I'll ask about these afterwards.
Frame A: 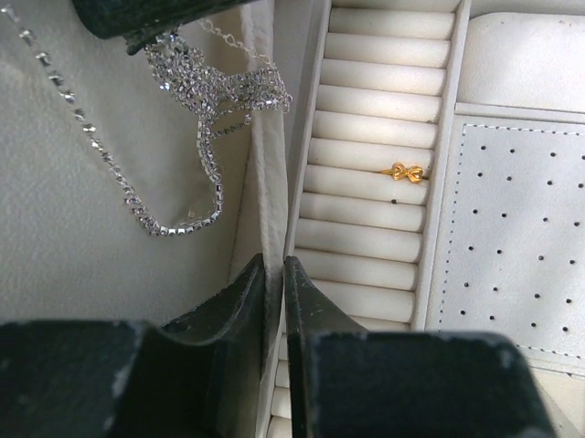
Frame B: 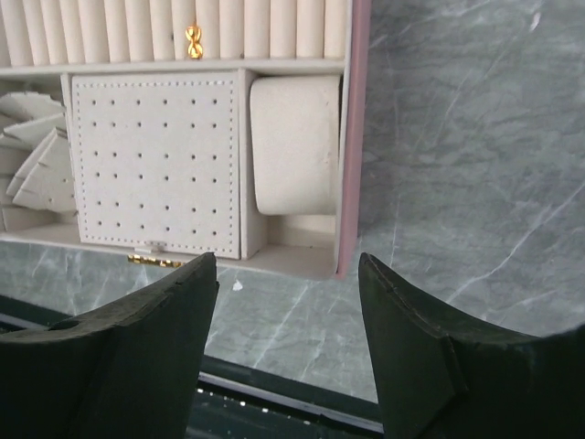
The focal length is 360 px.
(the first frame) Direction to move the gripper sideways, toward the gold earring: right.
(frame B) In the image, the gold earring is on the left.
